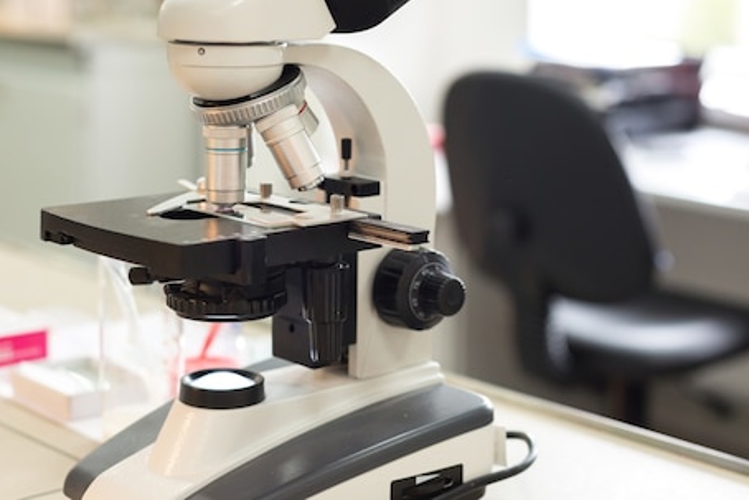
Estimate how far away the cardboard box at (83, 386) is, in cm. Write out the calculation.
Edge pixels: (14, 396), (143, 383)
Actual span: about 12.0 cm
Span in the image = sqrt((143 - 14)^2 + (396 - 383)^2) = 130 px
Focal length: about 1450 px
Depth = focal length * actual span / span in the image = 1450 * 12.0 / 130 = 133.8 cm
